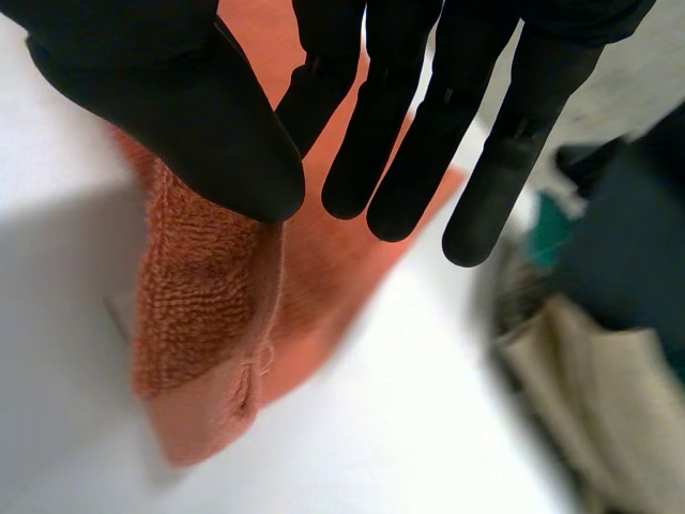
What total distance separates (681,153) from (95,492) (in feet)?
0.915

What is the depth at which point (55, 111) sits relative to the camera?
0.150 metres

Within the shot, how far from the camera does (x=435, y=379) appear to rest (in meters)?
0.228

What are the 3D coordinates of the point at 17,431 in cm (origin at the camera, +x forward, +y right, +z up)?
(10.1, -7.8, -4.3)

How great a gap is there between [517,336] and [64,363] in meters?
0.222

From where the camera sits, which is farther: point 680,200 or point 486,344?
point 486,344

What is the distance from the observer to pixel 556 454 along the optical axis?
274mm

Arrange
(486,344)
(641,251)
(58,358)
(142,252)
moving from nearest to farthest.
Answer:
(58,358) < (142,252) < (641,251) < (486,344)

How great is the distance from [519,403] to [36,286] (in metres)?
0.266

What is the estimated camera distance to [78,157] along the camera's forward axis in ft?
0.482

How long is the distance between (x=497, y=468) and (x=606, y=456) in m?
0.055

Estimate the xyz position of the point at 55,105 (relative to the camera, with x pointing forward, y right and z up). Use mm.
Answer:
(151, -102, 53)

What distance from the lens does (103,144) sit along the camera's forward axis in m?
0.156

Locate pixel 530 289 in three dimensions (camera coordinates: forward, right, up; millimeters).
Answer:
(271, 123, -23)

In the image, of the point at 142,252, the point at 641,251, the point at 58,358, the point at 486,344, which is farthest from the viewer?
the point at 486,344

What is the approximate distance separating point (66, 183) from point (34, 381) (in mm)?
66

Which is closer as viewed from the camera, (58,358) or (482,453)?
(58,358)

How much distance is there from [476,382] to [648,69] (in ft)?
1.692

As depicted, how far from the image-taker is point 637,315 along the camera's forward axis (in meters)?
0.201

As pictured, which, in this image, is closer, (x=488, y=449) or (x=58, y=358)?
(x=58, y=358)

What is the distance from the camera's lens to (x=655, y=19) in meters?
0.510

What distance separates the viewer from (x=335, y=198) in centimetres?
13.6

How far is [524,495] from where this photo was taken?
0.232m
